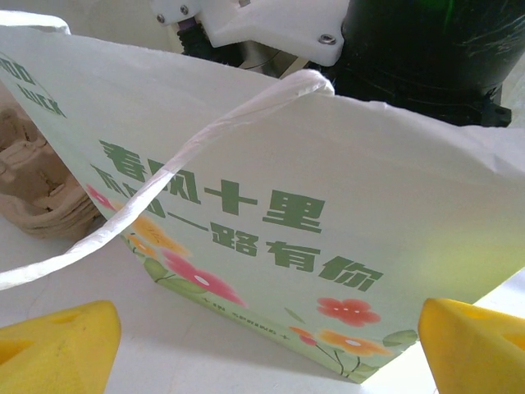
How do I reposition the tool tip sideways and up or down so it's aimed at the bag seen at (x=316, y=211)?
right: 1.4 cm, up: 2.5 cm
What's the approach-axis offset to the bag from the fingertips?
1.7 cm
